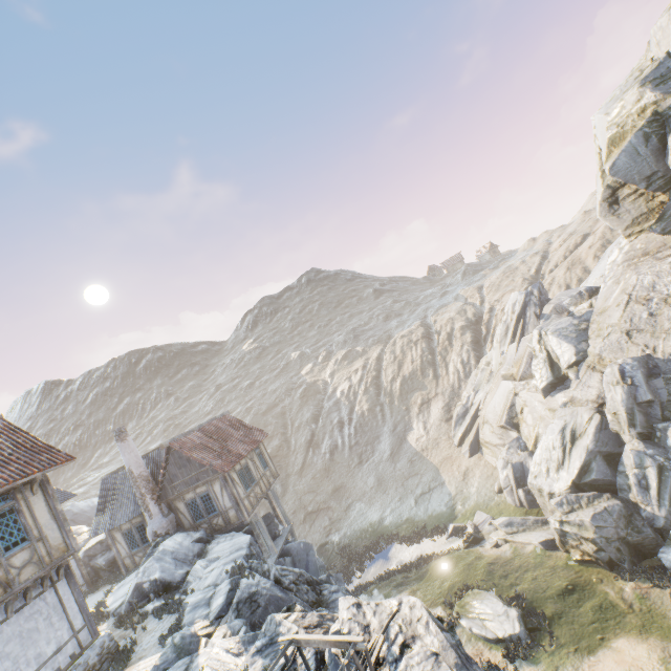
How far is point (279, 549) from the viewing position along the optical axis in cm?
2069

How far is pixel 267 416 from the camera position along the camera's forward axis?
60000 millimetres

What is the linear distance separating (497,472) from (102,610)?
88.8 ft

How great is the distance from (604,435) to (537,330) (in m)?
9.69

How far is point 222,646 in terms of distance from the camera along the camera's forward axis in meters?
8.93

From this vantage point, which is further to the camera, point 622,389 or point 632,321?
point 632,321

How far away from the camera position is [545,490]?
65.2 ft

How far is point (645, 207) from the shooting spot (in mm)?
20172

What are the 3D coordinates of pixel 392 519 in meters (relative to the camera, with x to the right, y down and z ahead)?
(5.13, 16.51, 30.11)

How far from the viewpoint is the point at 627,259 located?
72.4 feet

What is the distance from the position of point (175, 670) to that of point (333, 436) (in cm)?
3775

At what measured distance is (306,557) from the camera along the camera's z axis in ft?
71.6

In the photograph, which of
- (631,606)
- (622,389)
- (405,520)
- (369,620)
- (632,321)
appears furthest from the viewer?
(405,520)

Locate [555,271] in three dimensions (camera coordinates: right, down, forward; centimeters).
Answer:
(2758, -810, 4212)

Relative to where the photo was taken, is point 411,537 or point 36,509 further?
point 411,537

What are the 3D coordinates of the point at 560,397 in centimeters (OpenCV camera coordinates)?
(1567, 435, 2338)

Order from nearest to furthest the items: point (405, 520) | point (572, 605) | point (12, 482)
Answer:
1. point (12, 482)
2. point (572, 605)
3. point (405, 520)

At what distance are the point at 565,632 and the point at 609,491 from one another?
788 centimetres

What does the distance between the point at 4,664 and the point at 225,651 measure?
6.66 metres

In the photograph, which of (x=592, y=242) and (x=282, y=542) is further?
(x=592, y=242)

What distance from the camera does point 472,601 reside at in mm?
16344

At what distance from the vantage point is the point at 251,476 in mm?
21594

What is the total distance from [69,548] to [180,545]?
627 centimetres
